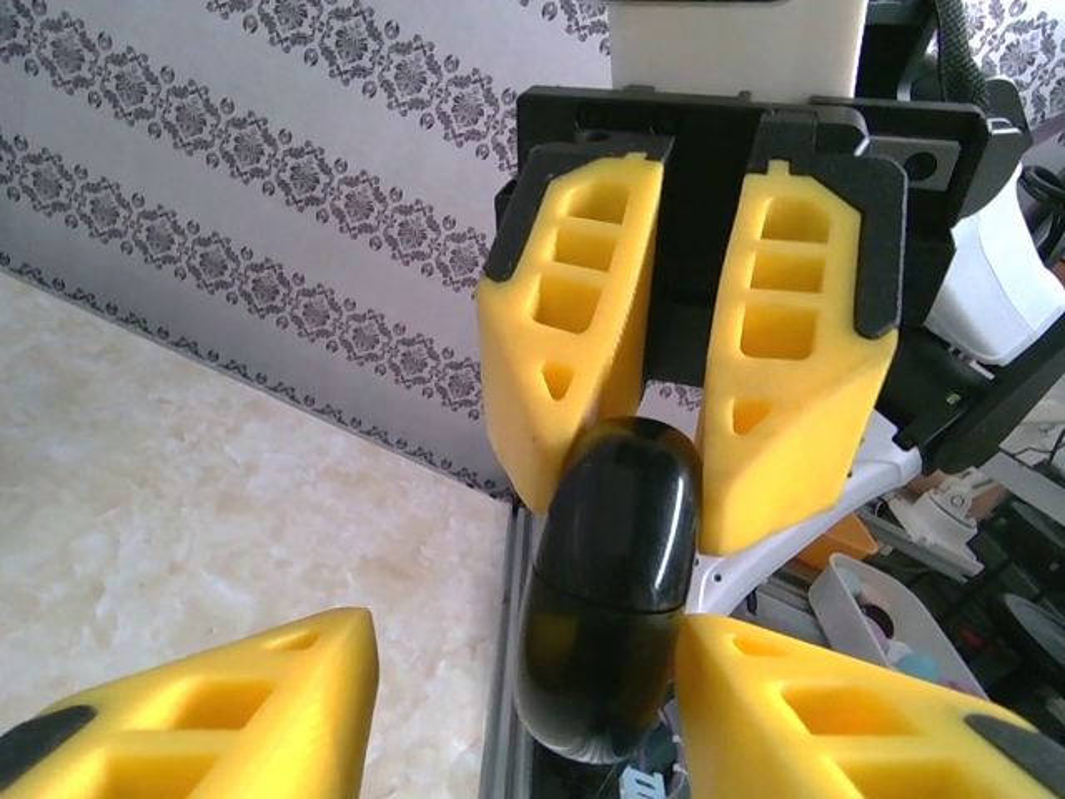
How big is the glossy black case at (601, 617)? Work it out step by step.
True size ≈ 4.6 cm
Endpoints: (574, 759), (641, 418)
Apparent size = √((641 − 574)² + (759 − 418)²) = 348 px
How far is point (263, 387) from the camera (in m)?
0.767
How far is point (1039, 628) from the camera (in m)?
1.770
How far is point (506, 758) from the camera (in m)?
0.478
